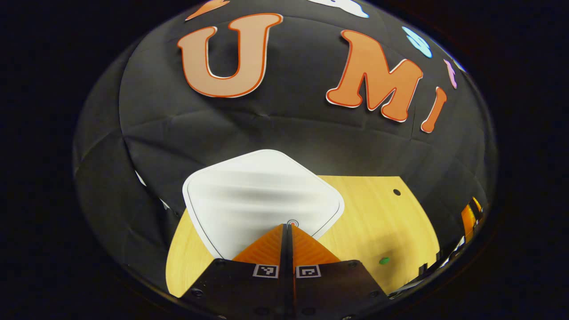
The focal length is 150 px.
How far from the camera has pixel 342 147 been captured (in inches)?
20.47

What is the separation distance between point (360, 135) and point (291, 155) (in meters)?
0.281

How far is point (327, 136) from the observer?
18.56 inches

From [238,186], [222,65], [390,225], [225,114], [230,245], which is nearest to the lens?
[230,245]

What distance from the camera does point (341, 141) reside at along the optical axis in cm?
49.2

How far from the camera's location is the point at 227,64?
0.874 ft

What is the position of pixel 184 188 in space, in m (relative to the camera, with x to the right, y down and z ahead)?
(-0.164, 0.045, 0.189)

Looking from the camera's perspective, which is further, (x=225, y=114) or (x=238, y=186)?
(x=225, y=114)

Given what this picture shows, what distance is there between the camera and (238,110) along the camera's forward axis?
15.18 inches

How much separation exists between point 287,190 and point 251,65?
337 millimetres

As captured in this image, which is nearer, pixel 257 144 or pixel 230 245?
pixel 230 245

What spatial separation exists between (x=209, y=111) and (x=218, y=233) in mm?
402

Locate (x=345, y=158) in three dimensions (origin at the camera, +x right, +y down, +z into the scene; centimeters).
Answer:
(26.2, -2.8, 57.2)

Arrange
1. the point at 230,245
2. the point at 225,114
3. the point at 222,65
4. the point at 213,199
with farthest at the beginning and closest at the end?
the point at 225,114 → the point at 222,65 → the point at 213,199 → the point at 230,245

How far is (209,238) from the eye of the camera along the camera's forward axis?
0.442 ft

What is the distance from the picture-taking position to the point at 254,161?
28.3 cm

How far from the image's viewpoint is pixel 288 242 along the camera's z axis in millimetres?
107

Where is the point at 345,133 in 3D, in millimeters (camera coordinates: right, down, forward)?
(213, -124, 459)

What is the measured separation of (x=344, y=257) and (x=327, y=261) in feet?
1.387

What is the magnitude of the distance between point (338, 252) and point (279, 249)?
41.6 cm

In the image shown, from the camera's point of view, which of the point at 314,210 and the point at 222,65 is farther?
the point at 222,65

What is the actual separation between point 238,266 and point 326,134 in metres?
0.476

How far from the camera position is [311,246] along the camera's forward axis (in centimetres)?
10.0
